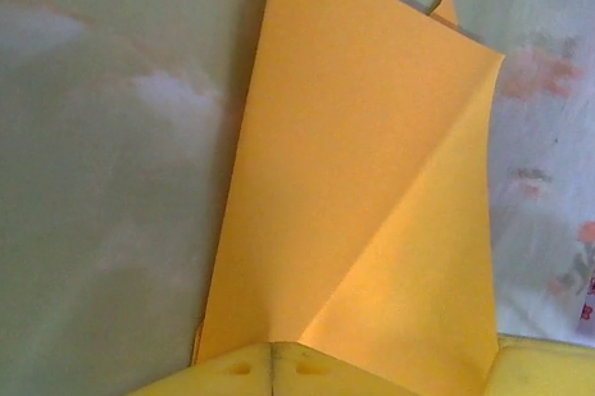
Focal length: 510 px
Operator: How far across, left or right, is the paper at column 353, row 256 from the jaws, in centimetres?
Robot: 1.7 centimetres to the right
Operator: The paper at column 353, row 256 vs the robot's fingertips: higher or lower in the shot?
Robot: higher
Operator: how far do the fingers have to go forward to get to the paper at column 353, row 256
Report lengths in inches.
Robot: 0.6 inches
